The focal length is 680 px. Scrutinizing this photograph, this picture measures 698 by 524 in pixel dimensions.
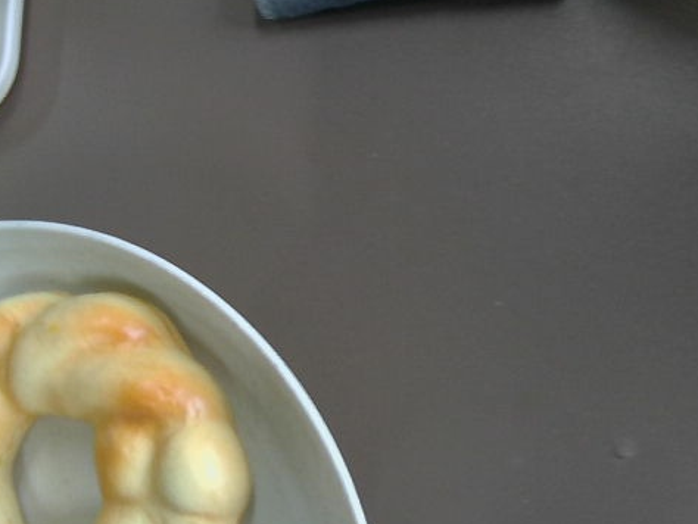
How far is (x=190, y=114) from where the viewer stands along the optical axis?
0.917 ft

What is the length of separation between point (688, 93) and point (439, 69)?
85 millimetres

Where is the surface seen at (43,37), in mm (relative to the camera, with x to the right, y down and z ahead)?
(-138, -101, 303)

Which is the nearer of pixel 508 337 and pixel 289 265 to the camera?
pixel 508 337

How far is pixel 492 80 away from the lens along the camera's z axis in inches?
9.97

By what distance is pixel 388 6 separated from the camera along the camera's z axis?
26.7 cm

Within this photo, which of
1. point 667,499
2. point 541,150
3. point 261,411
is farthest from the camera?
point 541,150

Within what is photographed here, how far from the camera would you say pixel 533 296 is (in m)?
0.239

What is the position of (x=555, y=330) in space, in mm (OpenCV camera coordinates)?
(71, 23, 236)

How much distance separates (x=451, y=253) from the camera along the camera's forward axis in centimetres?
24.7

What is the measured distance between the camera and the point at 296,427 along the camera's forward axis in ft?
0.604

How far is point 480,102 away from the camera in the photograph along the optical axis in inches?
9.96

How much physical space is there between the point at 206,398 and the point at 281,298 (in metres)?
0.081

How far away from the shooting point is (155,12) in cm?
29.2

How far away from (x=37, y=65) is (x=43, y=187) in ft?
0.189

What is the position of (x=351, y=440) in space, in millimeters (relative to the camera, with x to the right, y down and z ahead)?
(1, 65, 245)

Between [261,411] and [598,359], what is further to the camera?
[598,359]

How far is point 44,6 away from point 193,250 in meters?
0.140

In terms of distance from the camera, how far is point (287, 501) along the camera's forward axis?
0.189 meters

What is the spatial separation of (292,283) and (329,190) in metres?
0.038

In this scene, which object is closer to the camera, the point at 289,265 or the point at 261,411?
the point at 261,411

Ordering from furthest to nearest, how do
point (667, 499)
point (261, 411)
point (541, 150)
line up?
1. point (541, 150)
2. point (667, 499)
3. point (261, 411)

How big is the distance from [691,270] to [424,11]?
134mm
